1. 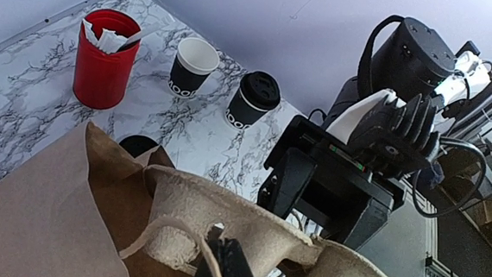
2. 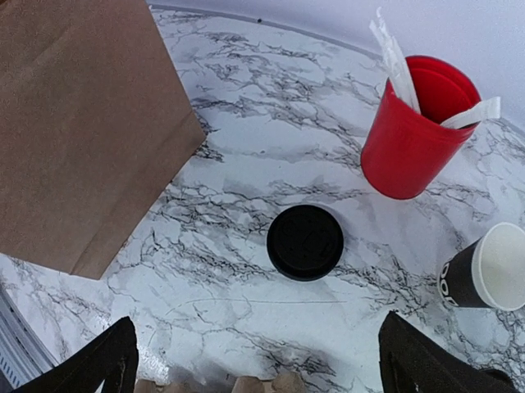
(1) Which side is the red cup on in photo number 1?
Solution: left
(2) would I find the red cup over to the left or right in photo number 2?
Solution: right
